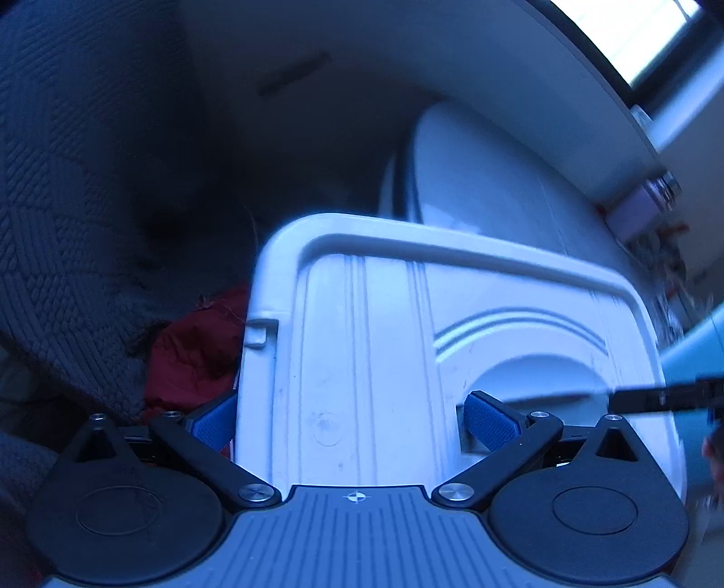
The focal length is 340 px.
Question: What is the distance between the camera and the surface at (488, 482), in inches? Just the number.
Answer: 2.6

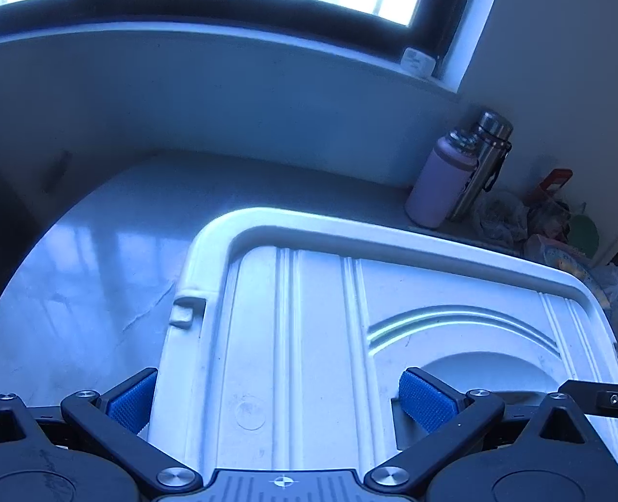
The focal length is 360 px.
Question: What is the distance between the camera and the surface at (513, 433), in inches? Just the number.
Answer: 3.1

